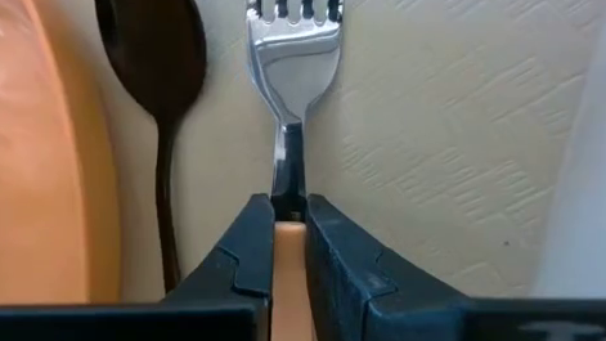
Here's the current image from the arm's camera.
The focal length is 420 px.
Please tell me the depth of the dark spoon at (x=153, y=46) as seen from the camera. Tell me briefly. Answer: Approximately 11.1cm.
whats closer to the camera the spot at pixel (x=198, y=169) or the spot at pixel (x=375, y=7)
Tell me briefly. Answer: The spot at pixel (x=375, y=7), it seems.
Need depth of the fork at (x=291, y=34) from the camera. Tell me briefly. Answer: Somewhere near 10.1cm.
